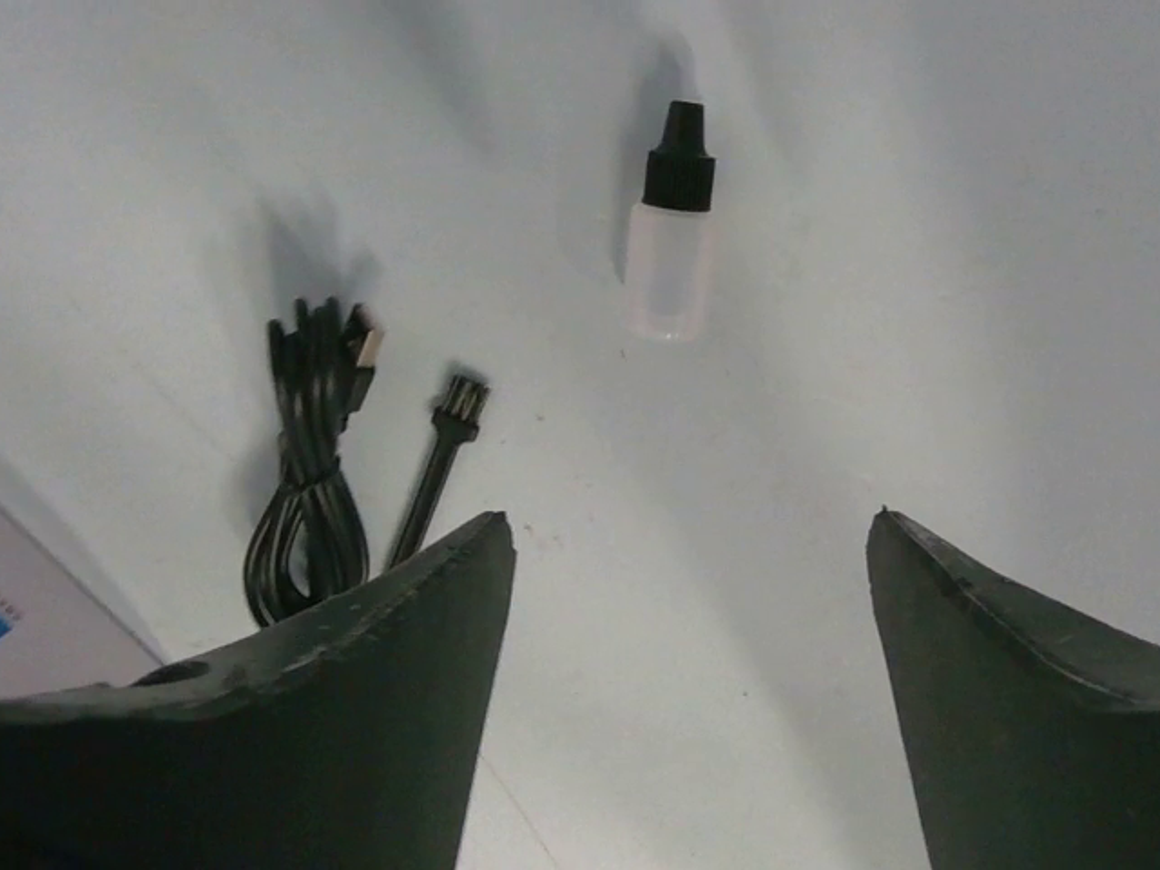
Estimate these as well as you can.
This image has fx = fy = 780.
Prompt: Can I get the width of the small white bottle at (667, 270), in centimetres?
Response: Close to 1.9cm.

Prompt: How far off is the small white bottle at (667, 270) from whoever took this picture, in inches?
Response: The depth is 7.4in.

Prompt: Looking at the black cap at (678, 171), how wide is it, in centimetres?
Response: Around 1.4cm across.

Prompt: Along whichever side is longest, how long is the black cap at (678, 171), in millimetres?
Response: close to 23mm

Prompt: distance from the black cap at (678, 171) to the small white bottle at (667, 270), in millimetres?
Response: The distance is about 24mm.

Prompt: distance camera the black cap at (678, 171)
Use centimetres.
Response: I'd estimate 17.5cm.

